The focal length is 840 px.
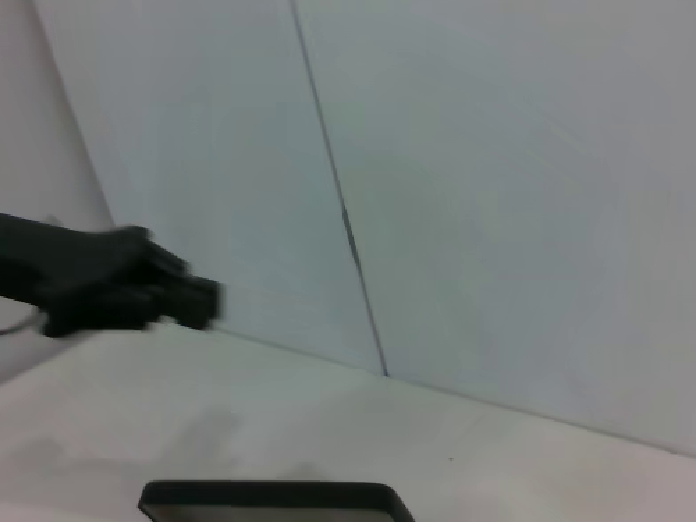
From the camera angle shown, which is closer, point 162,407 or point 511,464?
point 511,464

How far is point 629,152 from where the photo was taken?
48.5 centimetres

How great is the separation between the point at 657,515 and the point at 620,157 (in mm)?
218

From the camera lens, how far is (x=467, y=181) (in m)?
0.577

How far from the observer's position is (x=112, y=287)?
1.480 feet

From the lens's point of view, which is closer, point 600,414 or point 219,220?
point 600,414

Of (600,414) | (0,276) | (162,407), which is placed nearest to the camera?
(0,276)

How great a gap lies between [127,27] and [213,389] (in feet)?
1.148

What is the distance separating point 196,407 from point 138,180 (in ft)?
0.888

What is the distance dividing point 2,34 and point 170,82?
25.5 centimetres

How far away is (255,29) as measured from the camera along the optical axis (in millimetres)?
665

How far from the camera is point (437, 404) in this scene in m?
0.681

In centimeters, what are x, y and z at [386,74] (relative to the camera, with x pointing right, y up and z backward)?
(2.6, 12.9, -58.4)

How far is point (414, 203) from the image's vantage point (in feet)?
2.039

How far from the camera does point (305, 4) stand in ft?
2.010

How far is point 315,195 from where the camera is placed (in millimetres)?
697

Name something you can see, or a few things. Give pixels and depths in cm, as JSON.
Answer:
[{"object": "pale tiled wall", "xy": [501, 132], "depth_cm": 54.0}, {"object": "case", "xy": [279, 508], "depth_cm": 46.4}]

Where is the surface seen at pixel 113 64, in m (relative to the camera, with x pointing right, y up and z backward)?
(-0.233, 0.195, -0.837)
